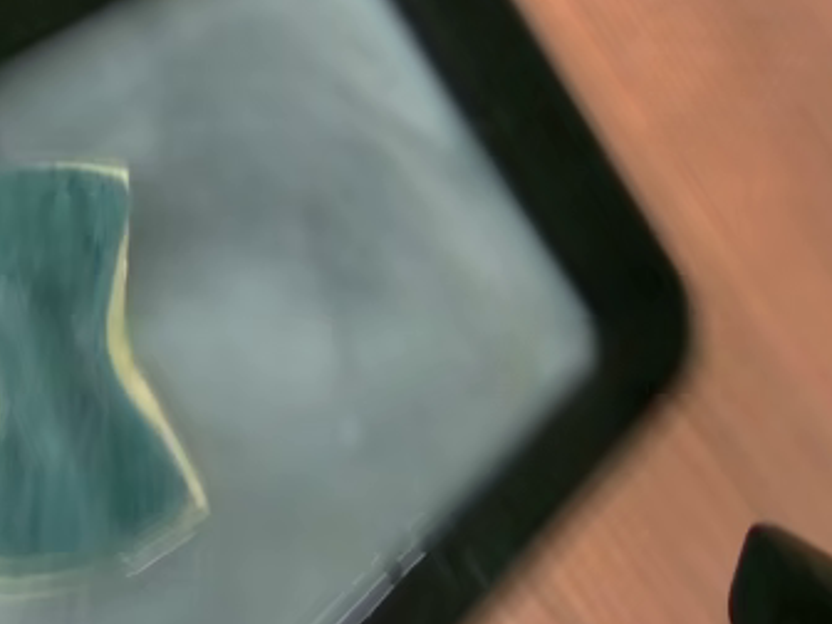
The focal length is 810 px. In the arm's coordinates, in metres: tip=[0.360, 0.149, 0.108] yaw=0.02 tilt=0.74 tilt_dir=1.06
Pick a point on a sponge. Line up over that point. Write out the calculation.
Sponge: at (80, 496)
Spot straight below the gripper: (157, 500)
Gap right in the image ~ -0.017 m
Gap up in the image ~ 0.001 m
Image right, in the arm's axes = (cos(yaw), sin(yaw)) = (cos(0.02), sin(0.02)) = (1.000, 0.020)
Image up, in the arm's axes = (-sin(yaw), cos(yaw)) = (-0.020, 1.000)
Move = gap right * image right + gap up * image up = -0.017 * (1.000, 0.020) + 0.001 * (-0.020, 1.000) = (-0.017, 0.001) m
New position = tip + move = (0.360, 0.149) + (-0.017, 0.001) = (0.343, 0.150) m
Length of the move = sqrt((-0.017)**2 + 0.001**2) = 0.017 m
Already lined up (within 0.02 m)? 0.017 < 0.02, so yes
